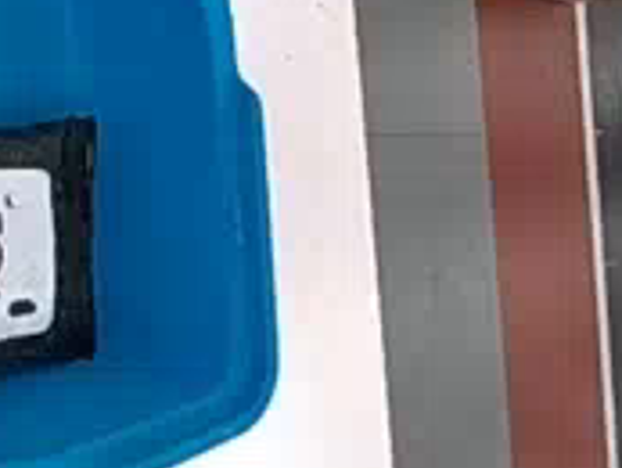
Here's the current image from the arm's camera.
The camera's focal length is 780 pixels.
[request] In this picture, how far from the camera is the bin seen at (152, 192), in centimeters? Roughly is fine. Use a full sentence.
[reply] Along the camera's viewing axis, the bin seen at (152, 192) is 28 cm out.
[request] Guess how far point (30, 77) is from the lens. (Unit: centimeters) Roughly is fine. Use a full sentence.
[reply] The range from the camera to point (30, 77) is 29 cm.
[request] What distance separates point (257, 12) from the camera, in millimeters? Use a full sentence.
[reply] The depth of point (257, 12) is 394 mm.
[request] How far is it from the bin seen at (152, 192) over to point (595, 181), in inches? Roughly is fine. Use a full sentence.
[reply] A straight line from the bin seen at (152, 192) to point (595, 181) would be 120 in long.
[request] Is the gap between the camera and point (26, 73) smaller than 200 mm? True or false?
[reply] false
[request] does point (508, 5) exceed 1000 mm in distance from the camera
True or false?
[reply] true
